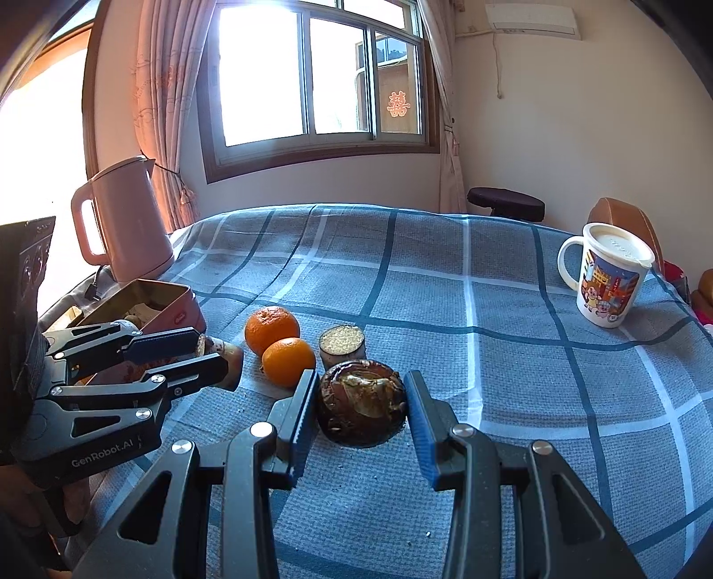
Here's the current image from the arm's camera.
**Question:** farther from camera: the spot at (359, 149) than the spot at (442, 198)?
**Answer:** No.

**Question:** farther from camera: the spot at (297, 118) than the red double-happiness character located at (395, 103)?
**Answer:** No.

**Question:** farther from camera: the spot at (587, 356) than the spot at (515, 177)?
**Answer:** No.

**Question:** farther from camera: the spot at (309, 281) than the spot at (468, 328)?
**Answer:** Yes.

